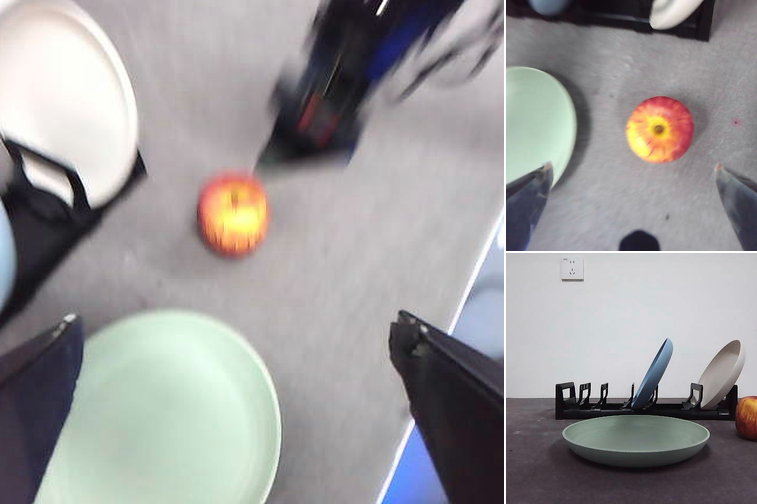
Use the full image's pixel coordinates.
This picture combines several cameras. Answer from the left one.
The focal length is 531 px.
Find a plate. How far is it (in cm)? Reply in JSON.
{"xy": [163, 412], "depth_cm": 44.6}
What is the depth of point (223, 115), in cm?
65.7
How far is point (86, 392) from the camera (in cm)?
46.6
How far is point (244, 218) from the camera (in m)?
0.489
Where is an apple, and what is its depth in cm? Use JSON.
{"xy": [231, 215], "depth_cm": 48.8}
